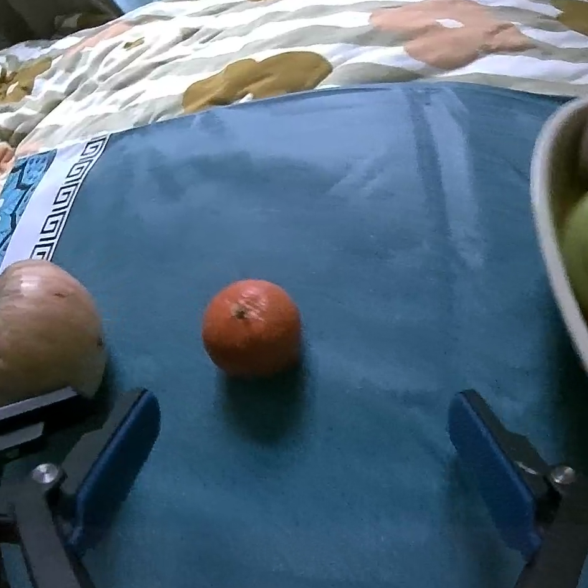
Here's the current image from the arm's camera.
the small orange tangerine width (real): 4cm.
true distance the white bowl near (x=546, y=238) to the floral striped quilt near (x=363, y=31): 62cm.
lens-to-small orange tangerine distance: 13cm.
